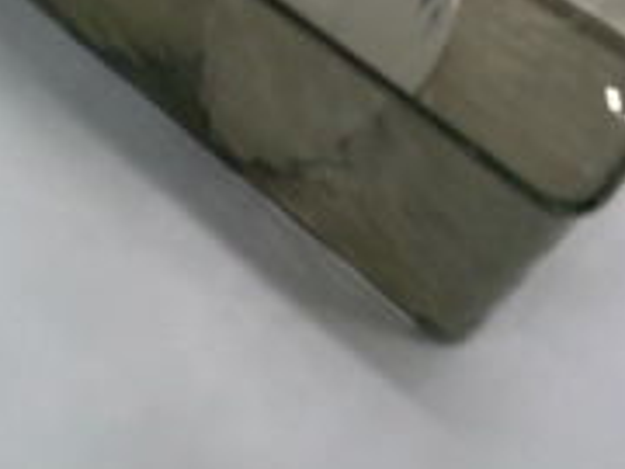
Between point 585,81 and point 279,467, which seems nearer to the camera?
point 279,467

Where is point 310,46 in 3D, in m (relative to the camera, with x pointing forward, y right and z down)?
(0.167, -0.001, -0.041)

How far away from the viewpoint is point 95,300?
209 mm

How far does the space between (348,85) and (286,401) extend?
3.42 inches

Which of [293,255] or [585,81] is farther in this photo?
[585,81]

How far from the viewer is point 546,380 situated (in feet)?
0.712

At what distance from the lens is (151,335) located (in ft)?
0.678

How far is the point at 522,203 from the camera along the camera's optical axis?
0.504 feet

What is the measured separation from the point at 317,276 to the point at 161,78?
0.251 feet

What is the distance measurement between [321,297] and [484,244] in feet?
0.202

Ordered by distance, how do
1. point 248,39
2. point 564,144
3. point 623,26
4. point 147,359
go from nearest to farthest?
point 248,39 → point 147,359 → point 564,144 → point 623,26

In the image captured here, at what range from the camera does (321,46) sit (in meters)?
0.165

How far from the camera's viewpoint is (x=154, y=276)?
0.215 m

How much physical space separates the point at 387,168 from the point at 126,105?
10.5 centimetres

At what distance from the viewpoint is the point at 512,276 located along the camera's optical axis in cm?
17.9

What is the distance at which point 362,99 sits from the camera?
167 millimetres

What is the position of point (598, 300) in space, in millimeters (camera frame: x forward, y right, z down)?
(232, 85, 20)

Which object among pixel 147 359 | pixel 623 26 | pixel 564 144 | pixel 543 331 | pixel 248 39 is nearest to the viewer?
pixel 248 39

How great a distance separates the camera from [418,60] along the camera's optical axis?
0.763ft

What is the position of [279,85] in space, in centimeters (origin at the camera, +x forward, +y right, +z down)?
(18.6, -0.8, -3.7)

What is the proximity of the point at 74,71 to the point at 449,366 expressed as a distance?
15.3cm

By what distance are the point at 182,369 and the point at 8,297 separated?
0.175 ft

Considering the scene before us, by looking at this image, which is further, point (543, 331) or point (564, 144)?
point (564, 144)
